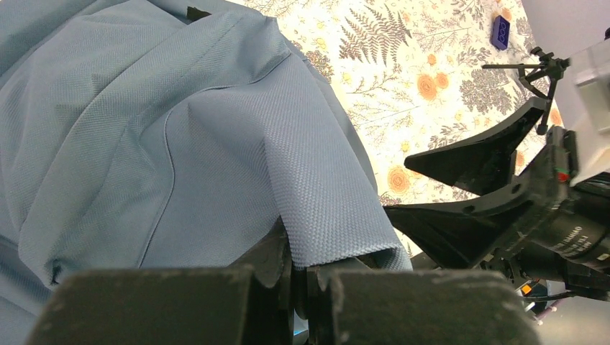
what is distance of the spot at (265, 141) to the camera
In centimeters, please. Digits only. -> 13.1
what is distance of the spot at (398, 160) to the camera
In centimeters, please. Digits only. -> 44.8
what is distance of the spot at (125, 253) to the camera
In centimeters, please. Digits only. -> 22.0
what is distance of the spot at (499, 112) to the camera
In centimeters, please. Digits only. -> 57.1
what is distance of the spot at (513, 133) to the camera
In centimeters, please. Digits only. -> 24.6
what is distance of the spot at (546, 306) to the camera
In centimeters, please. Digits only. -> 52.9
